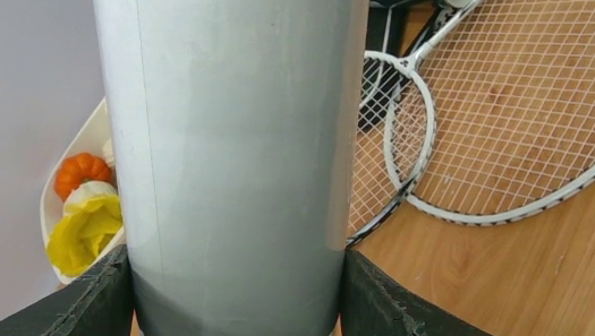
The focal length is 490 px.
**What's farther from the viewpoint: pixel (482,20) or the tube seen at (237,152)?**
pixel (482,20)

**Find the distance between pixel (568,197) and the camera. [inches] Leave out the unit.**
12.8

**Judge whether pixel (506,214) lies more than 7 inches away from the camera. (yes/no)**
Yes

**Please compute the straight-line distance between pixel (568,197) and the tube seen at (237,152). [inches] Leave out the unit.**
11.5

**Compare the depth of pixel (411,200) and pixel (160,183); which is closer to the camera?**
pixel (160,183)

**If you measured straight from pixel (160,183) to pixel (506,214) with a ruler, what would you get, in inches? Leave out the unit.**
11.5

**Report the depth value at pixel (579,230). [inches] Leave out the unit.**
12.3

